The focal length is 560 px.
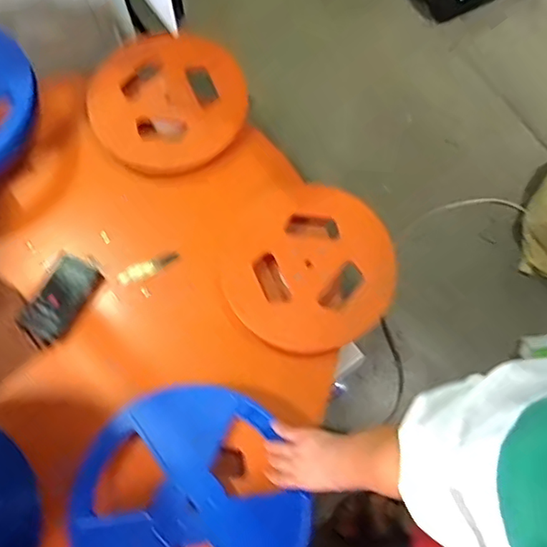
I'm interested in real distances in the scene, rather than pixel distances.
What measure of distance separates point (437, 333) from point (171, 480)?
847mm

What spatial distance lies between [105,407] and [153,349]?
0.116m

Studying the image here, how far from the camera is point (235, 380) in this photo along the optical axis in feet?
2.913

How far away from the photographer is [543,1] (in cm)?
170.3

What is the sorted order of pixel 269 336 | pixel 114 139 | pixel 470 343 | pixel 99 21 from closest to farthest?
pixel 269 336
pixel 114 139
pixel 99 21
pixel 470 343

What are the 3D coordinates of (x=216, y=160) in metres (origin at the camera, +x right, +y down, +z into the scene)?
(-0.094, -0.188, 0.933)

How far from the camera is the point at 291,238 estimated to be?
35.83 inches

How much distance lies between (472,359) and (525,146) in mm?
639

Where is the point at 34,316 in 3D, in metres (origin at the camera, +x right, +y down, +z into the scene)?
(-0.365, 0.065, 0.861)

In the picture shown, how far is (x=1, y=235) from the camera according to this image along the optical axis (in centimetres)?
92.7

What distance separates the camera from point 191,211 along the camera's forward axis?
922 millimetres

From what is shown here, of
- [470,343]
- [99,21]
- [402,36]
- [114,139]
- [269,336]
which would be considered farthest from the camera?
[402,36]

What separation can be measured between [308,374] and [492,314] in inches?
29.18

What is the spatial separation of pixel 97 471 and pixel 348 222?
52.4 centimetres

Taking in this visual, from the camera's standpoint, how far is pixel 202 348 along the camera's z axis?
35.07 inches

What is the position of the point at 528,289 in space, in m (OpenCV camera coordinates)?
(0.644, 0.041, 1.422)

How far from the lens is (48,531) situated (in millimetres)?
799

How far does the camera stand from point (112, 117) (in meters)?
0.970

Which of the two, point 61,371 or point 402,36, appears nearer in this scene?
point 61,371

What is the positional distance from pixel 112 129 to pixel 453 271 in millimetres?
917

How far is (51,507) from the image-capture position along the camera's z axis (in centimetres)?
80.9

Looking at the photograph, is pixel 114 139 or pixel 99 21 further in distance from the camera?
pixel 99 21

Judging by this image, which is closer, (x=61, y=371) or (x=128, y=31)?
(x=61, y=371)
